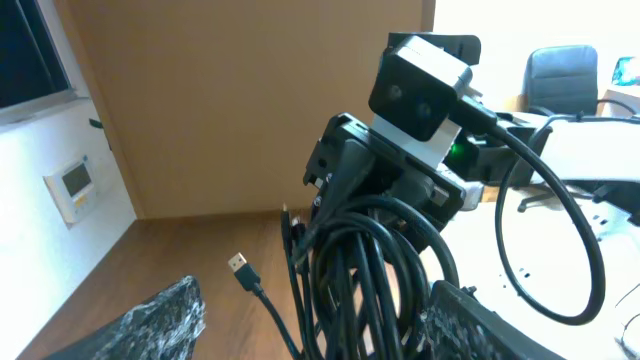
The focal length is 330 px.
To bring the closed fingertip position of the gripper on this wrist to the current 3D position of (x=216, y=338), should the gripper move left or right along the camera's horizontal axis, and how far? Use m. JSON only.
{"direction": "left", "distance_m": 0.192}

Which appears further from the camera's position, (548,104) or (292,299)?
(548,104)

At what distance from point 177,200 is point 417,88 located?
0.95 m

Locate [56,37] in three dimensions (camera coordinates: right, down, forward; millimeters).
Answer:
(-639, -346, 777)

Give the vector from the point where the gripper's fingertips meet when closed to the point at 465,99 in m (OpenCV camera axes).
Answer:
(0.075, -0.075, 0.070)

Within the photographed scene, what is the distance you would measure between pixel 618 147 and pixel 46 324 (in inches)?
37.82

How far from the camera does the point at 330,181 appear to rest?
0.615 ft

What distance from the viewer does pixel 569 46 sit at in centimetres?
225.3

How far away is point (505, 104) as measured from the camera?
249.8 cm

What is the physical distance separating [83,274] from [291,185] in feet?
1.83

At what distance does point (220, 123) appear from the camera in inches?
34.52

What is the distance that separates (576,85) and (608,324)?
2314 millimetres

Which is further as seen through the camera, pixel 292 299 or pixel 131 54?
pixel 131 54

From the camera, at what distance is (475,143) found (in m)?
0.27

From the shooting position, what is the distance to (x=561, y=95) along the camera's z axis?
227.1 cm

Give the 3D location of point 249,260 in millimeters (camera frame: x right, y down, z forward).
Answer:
(-174, 195, 792)

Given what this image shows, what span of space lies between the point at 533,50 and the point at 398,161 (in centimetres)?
276.3

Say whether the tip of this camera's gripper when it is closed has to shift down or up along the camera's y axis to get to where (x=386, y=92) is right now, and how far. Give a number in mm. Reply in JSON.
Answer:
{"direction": "up", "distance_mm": 83}

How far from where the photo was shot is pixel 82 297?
71.1cm

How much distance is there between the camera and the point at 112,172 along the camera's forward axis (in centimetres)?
88.6

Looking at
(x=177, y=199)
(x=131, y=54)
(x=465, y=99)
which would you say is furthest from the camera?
(x=177, y=199)

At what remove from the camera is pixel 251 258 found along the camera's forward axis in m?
0.80

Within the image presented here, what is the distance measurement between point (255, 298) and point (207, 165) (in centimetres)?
42.7

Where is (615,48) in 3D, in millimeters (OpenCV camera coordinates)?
(2110, -946, 2304)

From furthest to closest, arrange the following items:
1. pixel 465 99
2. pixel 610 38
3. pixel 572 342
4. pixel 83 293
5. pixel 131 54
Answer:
1. pixel 610 38
2. pixel 131 54
3. pixel 83 293
4. pixel 572 342
5. pixel 465 99

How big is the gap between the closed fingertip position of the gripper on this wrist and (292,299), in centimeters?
61.3

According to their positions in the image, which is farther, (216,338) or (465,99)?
(216,338)
